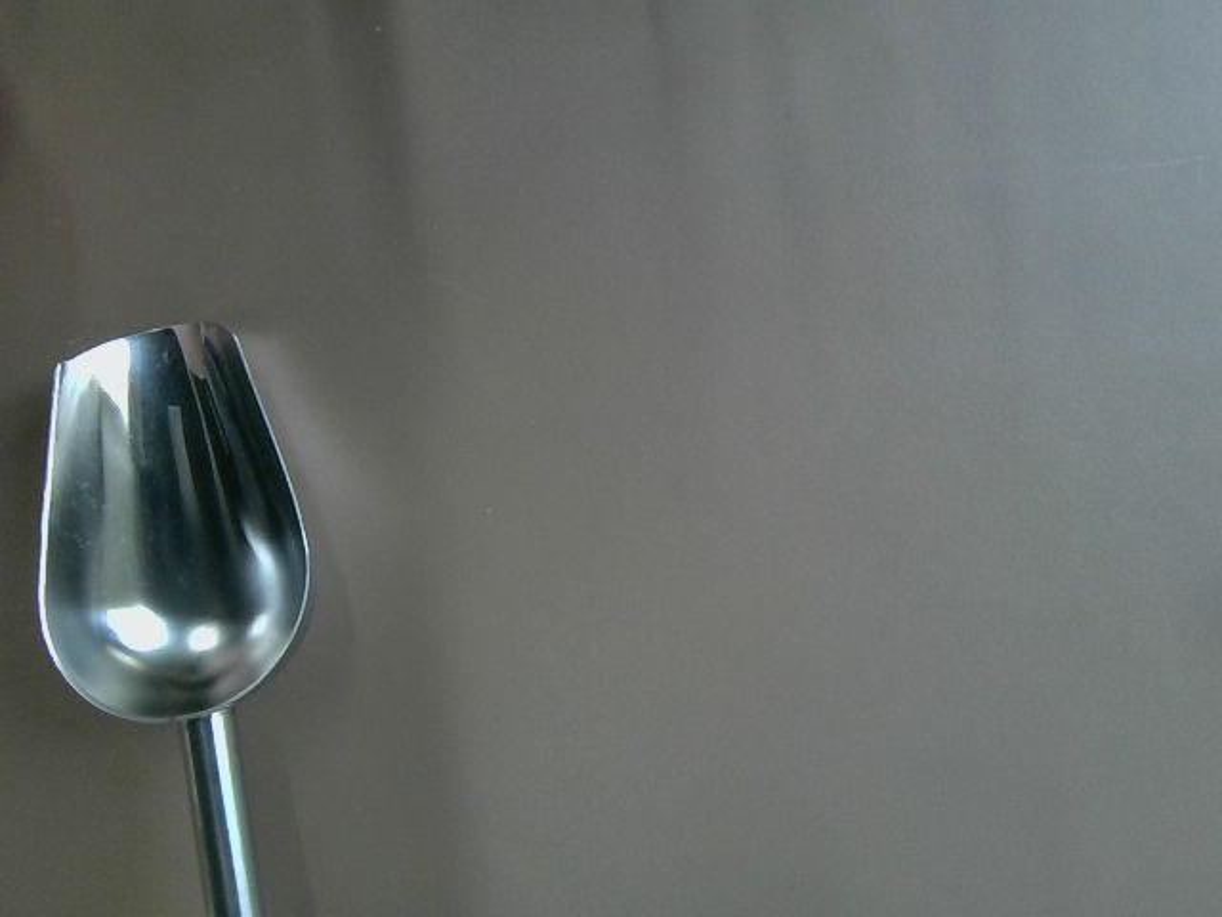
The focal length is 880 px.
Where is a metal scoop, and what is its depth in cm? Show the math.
Position in the image: (172, 572)
Edge pixels: (39, 610), (300, 625)
Apparent span = sqrt((300 - 39)^2 + (625 - 610)^2) = 261 px
Actual span: about 9.3 cm
Depth = focal length * actual span / apparent span = 880 * 9.3 / 261 = 31.4 cm
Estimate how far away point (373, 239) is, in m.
0.35
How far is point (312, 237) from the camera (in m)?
0.35
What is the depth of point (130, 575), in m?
0.33
